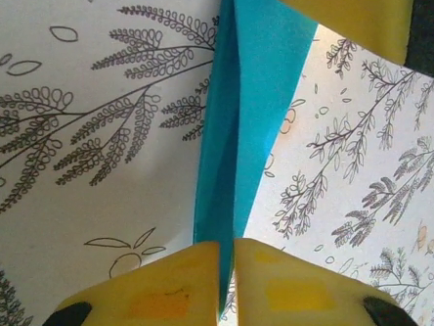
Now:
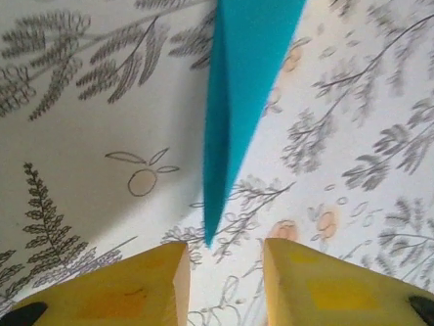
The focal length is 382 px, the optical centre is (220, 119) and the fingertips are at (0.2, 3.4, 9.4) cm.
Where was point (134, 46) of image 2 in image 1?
[122, 120]
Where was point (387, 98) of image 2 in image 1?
[376, 152]
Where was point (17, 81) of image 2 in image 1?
out of view
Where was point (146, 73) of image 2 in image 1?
[134, 149]
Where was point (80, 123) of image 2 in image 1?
[57, 212]
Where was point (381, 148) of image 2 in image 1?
[369, 202]
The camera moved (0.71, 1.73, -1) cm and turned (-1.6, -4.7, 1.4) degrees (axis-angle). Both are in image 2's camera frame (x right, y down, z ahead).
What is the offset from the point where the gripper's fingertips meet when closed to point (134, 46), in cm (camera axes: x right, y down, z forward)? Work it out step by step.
In image 1: (122, 120)
Lens distortion: small
With the camera's turn undone = (122, 120) rotated by (1.6, 4.7, -1.4) degrees = (155, 111)
Shift in y = 111 - 46 = 65 px
Pixels from centre = 111 - 119 = -8 px
Depth = (focal length · move down - pixels from centre · move ahead) / shift = (382 · 1.73 - (-8) · (-1)) / 65 = (660.86 - 8) / 65 = 652.86 / 65 = 10.0 cm
Right of the camera = (x - centre x) · depth / focal length = (134 - 220) · 10.0 / 382 = -2.3 cm
Down from the camera = (y - centre y) · depth / focal length = (46 - 119) · 10.0 / 382 = -1.9 cm
Offset = (right, down, depth) - fingertips = (-2.3, -1.9, 10.0) - (0.2, 3.4, 9.4) = (-2.5, -5.3, 0.6) cm
Would closing now pinch that exact spot? no
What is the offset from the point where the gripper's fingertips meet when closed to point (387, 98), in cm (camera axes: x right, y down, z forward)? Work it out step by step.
In image 1: (376, 152)
Lens distortion: small
With the camera's turn undone = (376, 152) rotated by (1.6, 4.7, -1.4) degrees = (414, 138)
Shift in y = 138 - 98 = 40 px
Pixels from centre = 138 - 119 = 19 px
Depth = (focal length · move down - pixels from centre · move ahead) / shift = (382 · 1.73 - 19 · (-1)) / 40 = (660.86 - (-19)) / 40 = 679.86 / 40 = 17.0 cm
Right of the camera = (x - centre x) · depth / focal length = (387 - 220) · 17.0 / 382 = 7.4 cm
Down from the camera = (y - centre y) · depth / focal length = (98 - 119) · 17.0 / 382 = -0.9 cm
Offset = (right, down, depth) - fingertips = (7.4, -0.9, 17.0) - (0.2, 3.4, 9.4) = (7.2, -4.3, 7.6) cm
Would closing now pinch that exact spot? no
